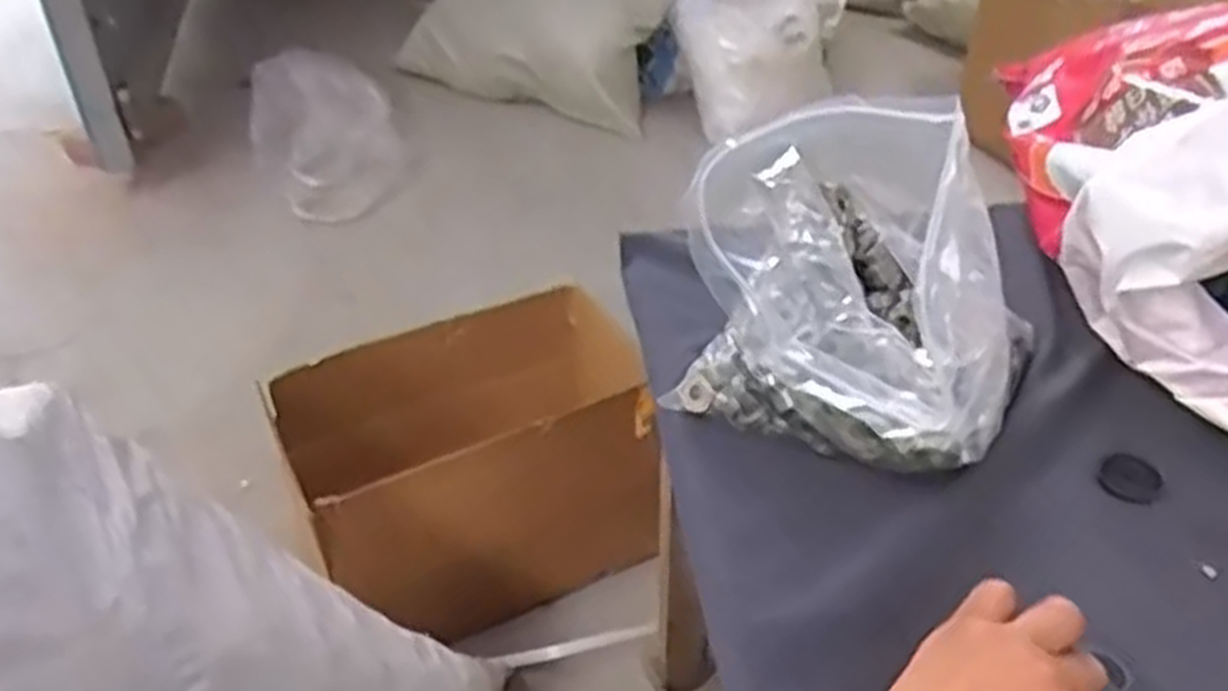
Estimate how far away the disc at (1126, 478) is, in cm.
57.4
